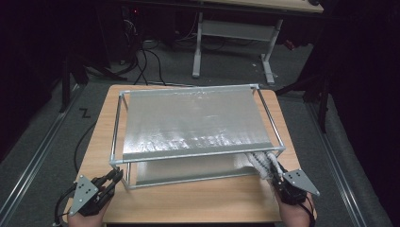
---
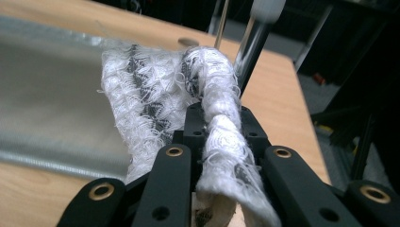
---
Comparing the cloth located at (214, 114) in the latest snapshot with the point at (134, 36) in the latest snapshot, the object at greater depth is the point at (134, 36) in the latest snapshot.
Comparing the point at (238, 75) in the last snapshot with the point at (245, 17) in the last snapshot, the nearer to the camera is the point at (238, 75) in the last snapshot.
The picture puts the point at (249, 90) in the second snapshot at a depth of 0.361 metres.
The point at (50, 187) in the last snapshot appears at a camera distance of 0.174 metres.
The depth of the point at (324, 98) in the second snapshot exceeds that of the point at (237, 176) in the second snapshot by 1.655 metres.
